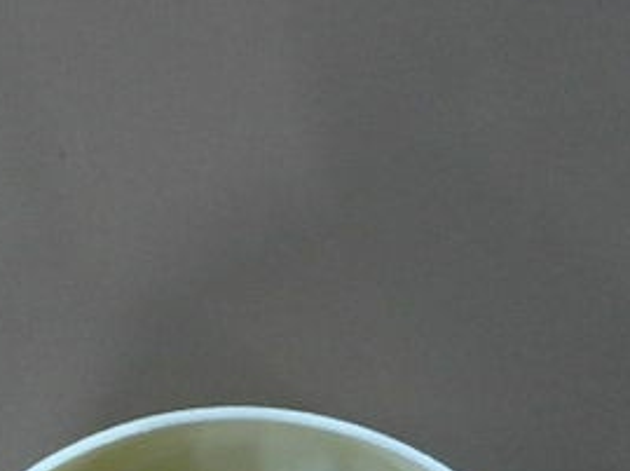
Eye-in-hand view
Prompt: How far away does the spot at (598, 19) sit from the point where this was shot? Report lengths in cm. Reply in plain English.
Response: The z-distance from the camera to the spot at (598, 19) is 21.4 centimetres.

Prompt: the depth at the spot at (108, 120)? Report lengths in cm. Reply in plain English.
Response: The distance from the camera to the spot at (108, 120) is 21.0 centimetres.

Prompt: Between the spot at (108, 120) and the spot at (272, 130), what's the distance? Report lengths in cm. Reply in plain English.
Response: Going straight from the spot at (108, 120) to the spot at (272, 130) covers 3.2 centimetres.

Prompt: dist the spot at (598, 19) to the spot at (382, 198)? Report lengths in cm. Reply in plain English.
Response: The segment joining the spot at (598, 19) and the spot at (382, 198) has a length of 5.4 centimetres.

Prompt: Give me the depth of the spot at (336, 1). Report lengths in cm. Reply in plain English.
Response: In camera coordinates, the spot at (336, 1) has a depth of 21.1 centimetres.

